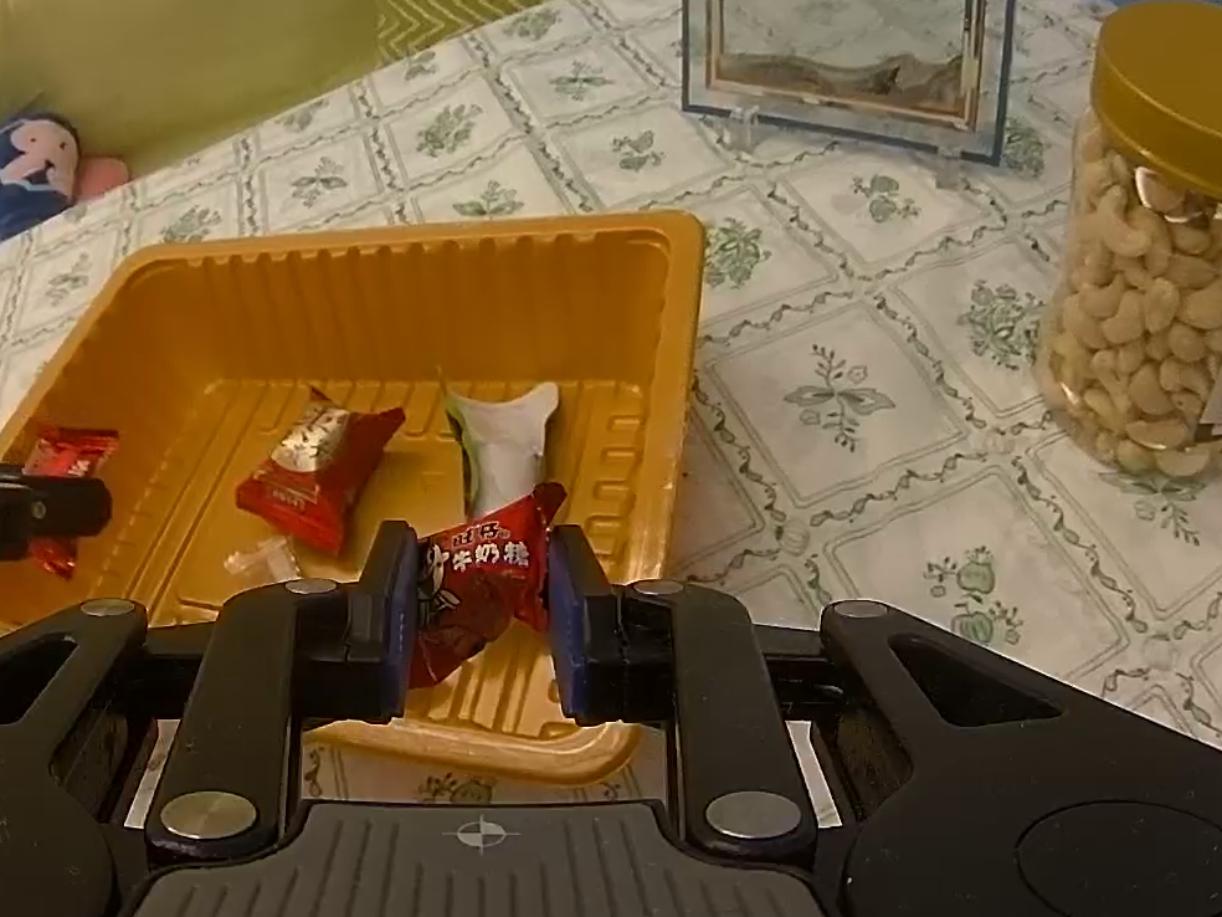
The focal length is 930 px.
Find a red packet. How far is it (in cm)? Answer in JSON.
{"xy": [312, 476], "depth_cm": 33.7}
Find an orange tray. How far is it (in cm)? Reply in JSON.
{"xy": [203, 347], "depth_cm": 43.1}
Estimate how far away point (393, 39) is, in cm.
120.9
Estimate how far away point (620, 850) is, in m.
0.05
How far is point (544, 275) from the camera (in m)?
0.36
